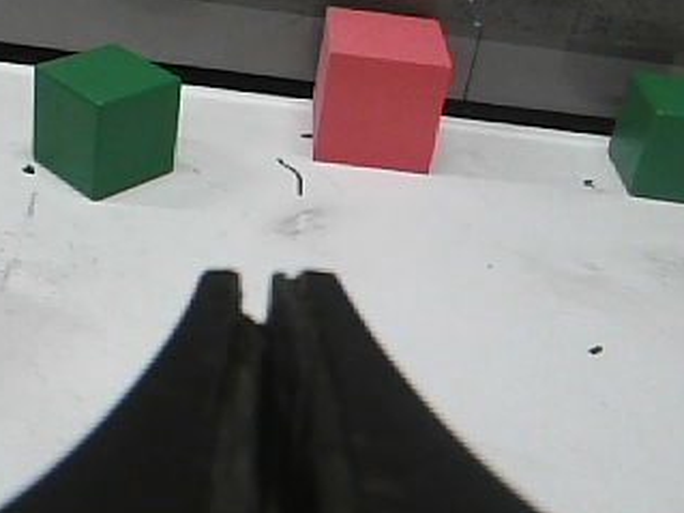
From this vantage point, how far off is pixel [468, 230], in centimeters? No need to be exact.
50 centimeters

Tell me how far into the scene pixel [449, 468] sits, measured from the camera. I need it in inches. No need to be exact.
3 inches

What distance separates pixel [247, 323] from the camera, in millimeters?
110 millimeters

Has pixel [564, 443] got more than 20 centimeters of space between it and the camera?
yes

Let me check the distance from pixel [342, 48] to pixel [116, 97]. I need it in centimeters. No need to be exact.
12 centimeters

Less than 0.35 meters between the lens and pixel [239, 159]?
no

